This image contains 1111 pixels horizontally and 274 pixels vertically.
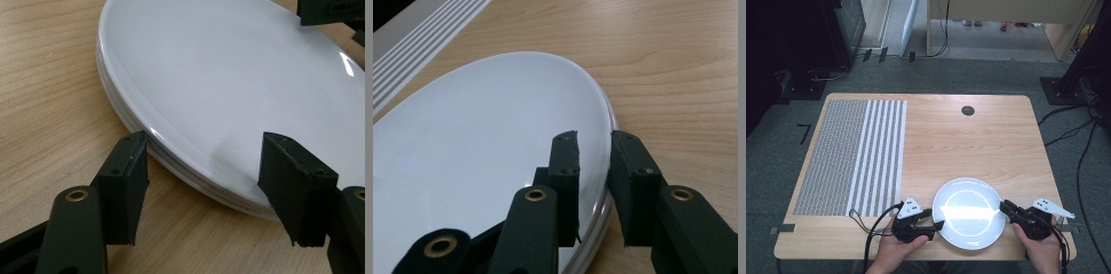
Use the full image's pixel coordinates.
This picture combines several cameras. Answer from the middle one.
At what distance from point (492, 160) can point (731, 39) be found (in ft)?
0.589

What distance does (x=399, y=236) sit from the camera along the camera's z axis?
0.165 metres

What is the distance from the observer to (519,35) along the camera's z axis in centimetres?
29.5

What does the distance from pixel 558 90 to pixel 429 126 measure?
10.8 centimetres

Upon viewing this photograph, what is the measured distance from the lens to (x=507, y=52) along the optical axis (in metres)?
0.283

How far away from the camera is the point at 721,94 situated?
14.7cm

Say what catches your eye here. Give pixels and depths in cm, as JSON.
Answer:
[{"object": "plate", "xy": [467, 142], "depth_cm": 19.7}]

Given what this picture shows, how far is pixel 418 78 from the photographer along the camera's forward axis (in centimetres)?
33.0

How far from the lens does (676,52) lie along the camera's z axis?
18.3 centimetres

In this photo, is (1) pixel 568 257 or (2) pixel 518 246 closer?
(2) pixel 518 246

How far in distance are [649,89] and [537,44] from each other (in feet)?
0.458

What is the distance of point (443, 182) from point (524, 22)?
21.3 centimetres

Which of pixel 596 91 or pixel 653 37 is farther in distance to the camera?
pixel 653 37

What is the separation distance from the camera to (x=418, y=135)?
0.209 m

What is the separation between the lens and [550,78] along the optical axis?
182 mm

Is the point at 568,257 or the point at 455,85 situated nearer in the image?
the point at 568,257

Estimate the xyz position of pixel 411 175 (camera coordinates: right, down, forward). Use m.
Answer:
(-0.103, 0.027, 0.194)

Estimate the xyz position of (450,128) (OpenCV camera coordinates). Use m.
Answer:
(-0.080, -0.006, 0.208)
